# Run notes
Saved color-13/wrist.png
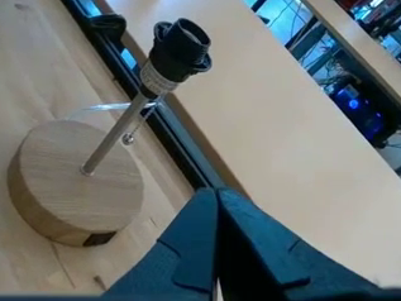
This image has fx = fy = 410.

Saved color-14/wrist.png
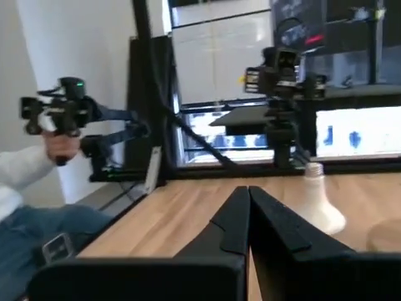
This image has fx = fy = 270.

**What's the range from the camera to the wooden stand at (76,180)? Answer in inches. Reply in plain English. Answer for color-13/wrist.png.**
Estimated at 16.0 inches.

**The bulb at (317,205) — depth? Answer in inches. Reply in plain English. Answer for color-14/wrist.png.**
It's about 17.2 inches away.

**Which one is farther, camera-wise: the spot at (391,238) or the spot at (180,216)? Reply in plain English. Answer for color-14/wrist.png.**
the spot at (180,216)

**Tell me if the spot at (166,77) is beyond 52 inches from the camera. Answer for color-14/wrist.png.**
yes

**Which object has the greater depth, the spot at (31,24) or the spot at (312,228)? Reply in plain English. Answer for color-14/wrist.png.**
The farther one is the spot at (31,24).

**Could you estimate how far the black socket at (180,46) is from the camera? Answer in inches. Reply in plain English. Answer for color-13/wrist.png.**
Its depth is about 12.2 inches.

